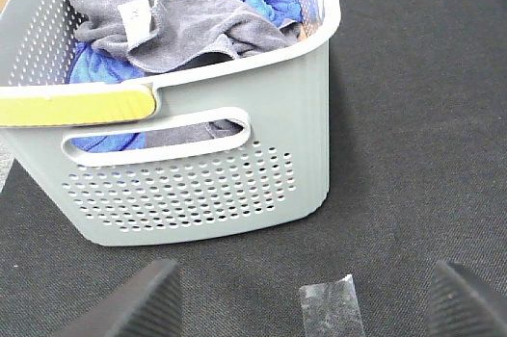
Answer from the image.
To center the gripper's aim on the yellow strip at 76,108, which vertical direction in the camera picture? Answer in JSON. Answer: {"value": "up"}
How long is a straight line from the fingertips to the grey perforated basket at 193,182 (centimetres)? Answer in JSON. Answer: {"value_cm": 24.3}
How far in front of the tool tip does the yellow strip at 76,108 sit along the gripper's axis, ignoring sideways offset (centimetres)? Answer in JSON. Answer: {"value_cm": 16.0}
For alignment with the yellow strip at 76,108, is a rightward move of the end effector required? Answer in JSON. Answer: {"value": false}
